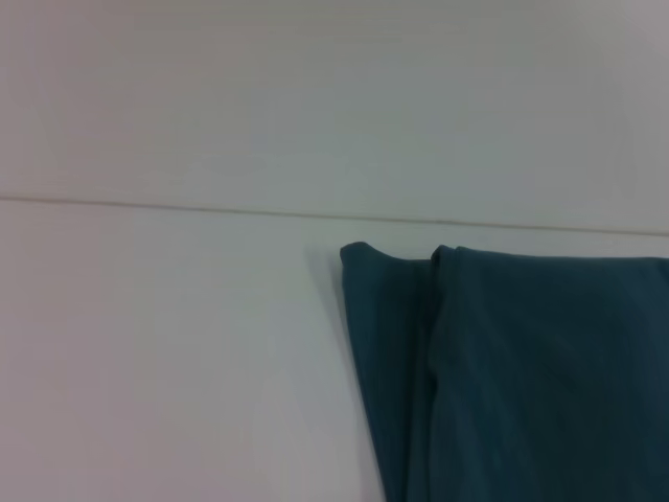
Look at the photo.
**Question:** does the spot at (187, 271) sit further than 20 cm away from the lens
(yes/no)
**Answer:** yes

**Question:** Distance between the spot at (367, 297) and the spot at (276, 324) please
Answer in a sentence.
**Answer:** The distance from the spot at (367, 297) to the spot at (276, 324) is 4.3 cm.

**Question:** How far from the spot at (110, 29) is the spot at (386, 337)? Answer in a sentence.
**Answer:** A string stretched from the spot at (386, 337) to the spot at (110, 29) would measure 25.8 cm.

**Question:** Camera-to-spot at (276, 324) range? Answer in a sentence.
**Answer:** The depth of the spot at (276, 324) is 26.3 cm.

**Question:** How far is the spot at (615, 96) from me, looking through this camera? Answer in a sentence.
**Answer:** In camera coordinates, the spot at (615, 96) has a depth of 46.4 cm.

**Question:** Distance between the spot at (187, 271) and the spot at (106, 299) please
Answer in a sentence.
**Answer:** From the spot at (187, 271) to the spot at (106, 299) it is 3.5 cm.

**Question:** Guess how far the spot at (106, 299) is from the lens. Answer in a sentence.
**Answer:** From the lens, the spot at (106, 299) is about 25.4 cm away.

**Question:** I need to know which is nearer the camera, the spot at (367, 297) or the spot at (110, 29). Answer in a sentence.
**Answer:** Of the spot at (367, 297) and the spot at (110, 29), nearest the camera position is the spot at (367, 297).

